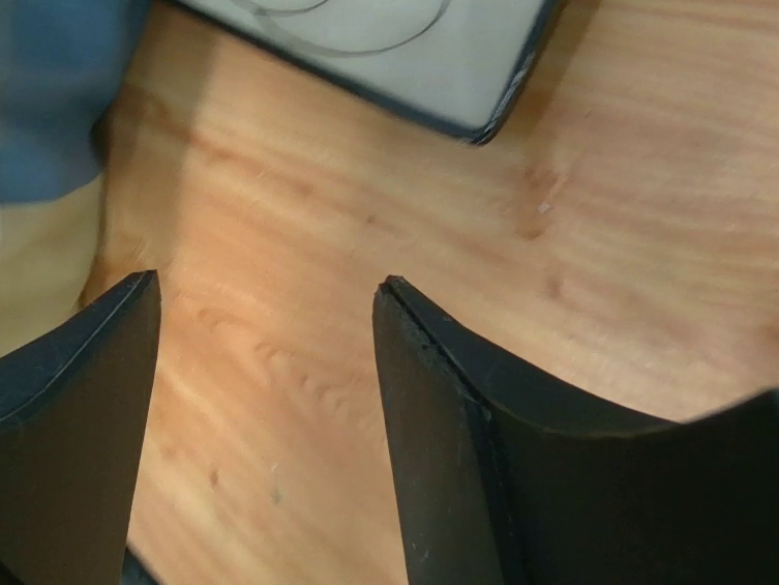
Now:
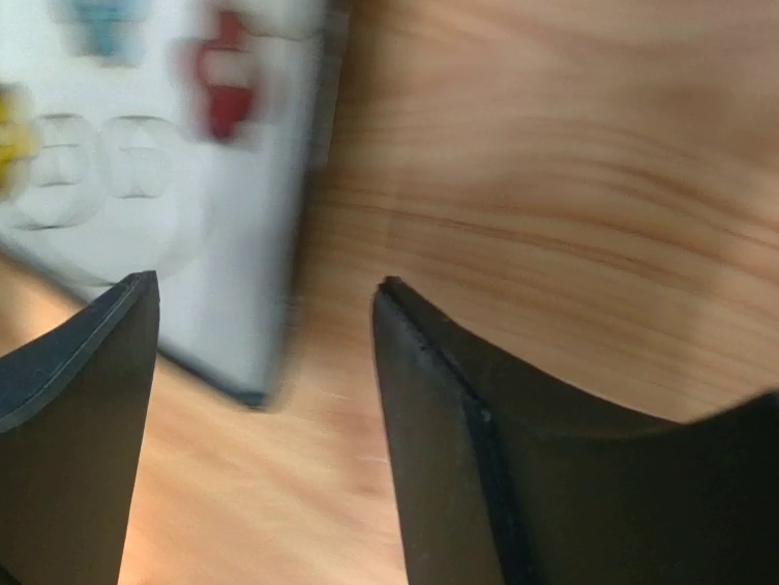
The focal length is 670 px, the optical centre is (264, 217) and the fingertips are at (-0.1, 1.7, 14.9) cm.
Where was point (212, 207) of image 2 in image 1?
out of view
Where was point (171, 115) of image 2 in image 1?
out of view
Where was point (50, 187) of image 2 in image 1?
out of view
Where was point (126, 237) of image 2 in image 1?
[365, 20]
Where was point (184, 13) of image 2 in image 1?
out of view
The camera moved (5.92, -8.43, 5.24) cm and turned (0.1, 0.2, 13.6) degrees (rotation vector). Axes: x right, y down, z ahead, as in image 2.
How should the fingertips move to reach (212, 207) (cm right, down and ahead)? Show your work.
Same point in image 1: out of view, so can't triangulate
Estimated depth ~ 16.9 cm
Right of the camera = (x - centre x) * depth / focal length = (212 - 264) * 16.9 / 670 = -1.3 cm
Down from the camera = (y - centre y) * depth / focal length = (207 - 217) * 16.9 / 670 = -0.3 cm
From the fingertips = (right, down, depth) - fingertips = (-1.3, -0.3, 16.9) - (-0.1, 1.7, 14.9) = (-1.2, -2.0, 2.0) cm
Would the fingertips close on that exact spot? no
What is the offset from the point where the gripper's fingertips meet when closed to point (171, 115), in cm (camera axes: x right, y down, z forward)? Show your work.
Same point in image 1: out of view, so can't triangulate
Estimated depth ~ 17.2 cm
Right of the camera = (x - centre x) * depth / focal length = (171 - 264) * 17.2 / 670 = -2.4 cm
Down from the camera = (y - centre y) * depth / focal length = (115 - 217) * 17.2 / 670 = -2.6 cm
From the fingertips = (right, down, depth) - fingertips = (-2.4, -2.6, 17.2) - (-0.1, 1.7, 14.9) = (-2.3, -4.3, 2.3) cm
Would the fingertips close on that exact spot? no
